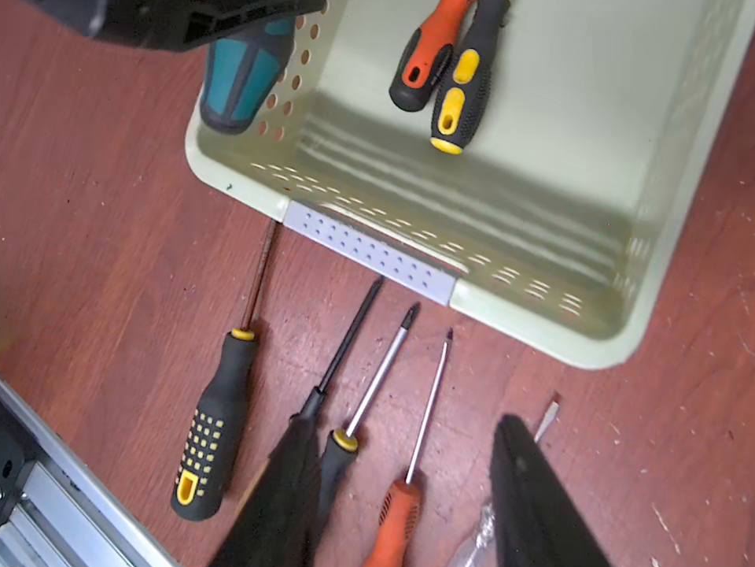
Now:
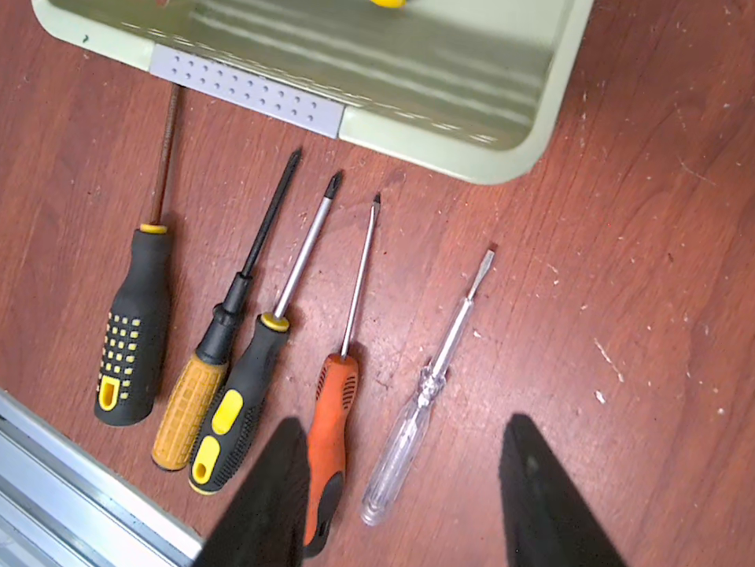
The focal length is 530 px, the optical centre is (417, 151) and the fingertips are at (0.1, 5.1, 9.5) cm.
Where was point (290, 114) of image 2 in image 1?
[406, 278]
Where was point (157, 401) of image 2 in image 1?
[226, 498]
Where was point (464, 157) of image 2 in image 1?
[563, 342]
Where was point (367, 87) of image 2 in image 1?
[457, 231]
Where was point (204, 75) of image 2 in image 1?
[331, 233]
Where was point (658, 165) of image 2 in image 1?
[720, 343]
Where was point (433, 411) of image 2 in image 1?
[489, 552]
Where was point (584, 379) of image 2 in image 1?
[641, 543]
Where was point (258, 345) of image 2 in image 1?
[328, 461]
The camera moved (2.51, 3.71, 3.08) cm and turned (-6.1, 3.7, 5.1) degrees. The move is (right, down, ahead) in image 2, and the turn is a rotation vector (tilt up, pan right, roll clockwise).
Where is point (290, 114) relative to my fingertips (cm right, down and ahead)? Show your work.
Match in image 1: (406, 278)
Lens distortion: small, but non-square pixels can throw off triangulation
Depth ≈ 17.8 cm
Right of the camera = (x - centre x) × depth / focal length = (290 - 417) × 17.8 / 530 = -4.3 cm
Down from the camera = (y - centre y) × depth / focal length = (114 - 151) × 17.8 / 530 = -1.2 cm
Offset = (right, down, depth) - fingertips = (-4.3, -1.2, 17.8) - (0.1, 5.1, 9.5) = (-4.4, -6.3, 8.3) cm
Between the fingers? no
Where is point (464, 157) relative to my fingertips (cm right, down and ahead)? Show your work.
Match in image 1: (563, 342)
Lens distortion: small, but non-square pixels can throw off triangulation
Depth ≈ 16.4 cm
Right of the camera = (x - centre x) × depth / focal length = (464 - 417) × 16.4 / 530 = 1.5 cm
Down from the camera = (y - centre y) × depth / focal length = (157 - 151) × 16.4 / 530 = 0.2 cm
Offset = (right, down, depth) - fingertips = (1.5, 0.2, 16.4) - (0.1, 5.1, 9.5) = (1.4, -4.9, 6.9) cm
Between the fingers? no
